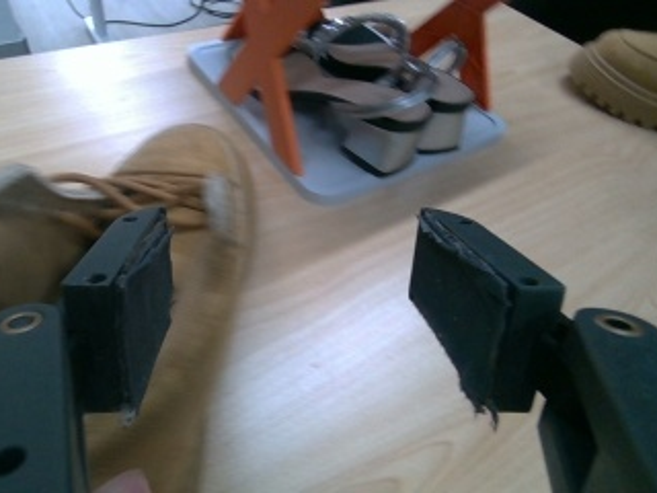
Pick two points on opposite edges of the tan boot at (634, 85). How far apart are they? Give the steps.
Physical size ≈ 9.5 cm
Opposite edges: (634, 31), (634, 122)
Apparent size = 122 - 31 = 91 px
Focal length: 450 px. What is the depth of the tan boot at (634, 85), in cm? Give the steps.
Distance from the camera = focal length × physical size / apparent size = 450 × 9.5 / 91 = 47.0 cm
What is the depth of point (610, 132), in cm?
47.0
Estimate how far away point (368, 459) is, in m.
0.24
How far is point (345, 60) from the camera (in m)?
0.39
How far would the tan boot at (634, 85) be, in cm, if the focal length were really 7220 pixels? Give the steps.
Distance from the camera = focal length × physical size / apparent size = 7220 × 9.5 / 91 = 753.7 cm
